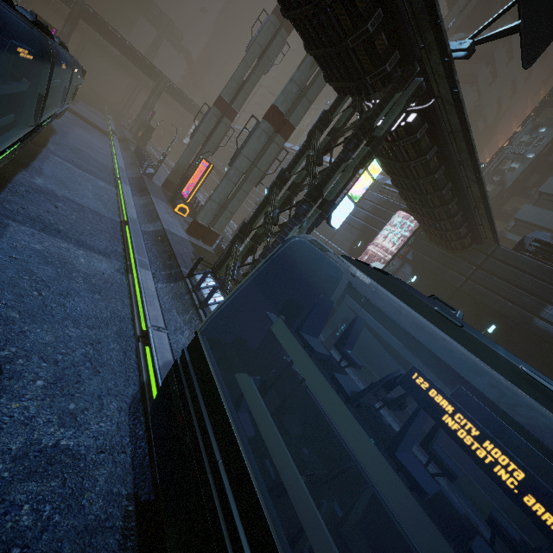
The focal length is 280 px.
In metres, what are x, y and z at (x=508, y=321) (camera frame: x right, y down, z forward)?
(13.57, 2.65, 16.17)

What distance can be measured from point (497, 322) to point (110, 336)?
19971 mm

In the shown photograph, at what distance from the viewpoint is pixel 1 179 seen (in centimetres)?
1185

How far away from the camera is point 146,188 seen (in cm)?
2345

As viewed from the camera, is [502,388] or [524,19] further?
[502,388]

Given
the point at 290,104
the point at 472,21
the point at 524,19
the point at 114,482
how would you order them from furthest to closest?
the point at 472,21 > the point at 290,104 > the point at 524,19 > the point at 114,482

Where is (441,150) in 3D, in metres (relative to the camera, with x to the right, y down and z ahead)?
(7.21, -5.51, 12.12)

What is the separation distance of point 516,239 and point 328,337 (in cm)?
2126

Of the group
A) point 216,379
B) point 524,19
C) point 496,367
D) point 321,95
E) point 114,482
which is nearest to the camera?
point 496,367

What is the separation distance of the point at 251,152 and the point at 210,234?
6.26 m

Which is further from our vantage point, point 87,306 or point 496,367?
point 87,306

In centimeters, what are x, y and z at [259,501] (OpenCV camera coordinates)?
(-19, 257, 315)

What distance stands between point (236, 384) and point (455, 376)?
16295 millimetres

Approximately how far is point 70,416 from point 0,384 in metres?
1.43

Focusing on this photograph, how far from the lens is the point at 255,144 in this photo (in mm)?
18156

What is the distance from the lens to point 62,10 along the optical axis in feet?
205

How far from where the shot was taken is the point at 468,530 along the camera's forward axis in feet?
10.7

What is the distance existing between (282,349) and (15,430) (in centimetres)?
528

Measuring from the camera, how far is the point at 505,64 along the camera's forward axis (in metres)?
38.4

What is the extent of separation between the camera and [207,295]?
10953 millimetres

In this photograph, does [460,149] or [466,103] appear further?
[466,103]

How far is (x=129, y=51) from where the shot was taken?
45.7m

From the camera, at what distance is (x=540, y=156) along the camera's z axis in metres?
28.5
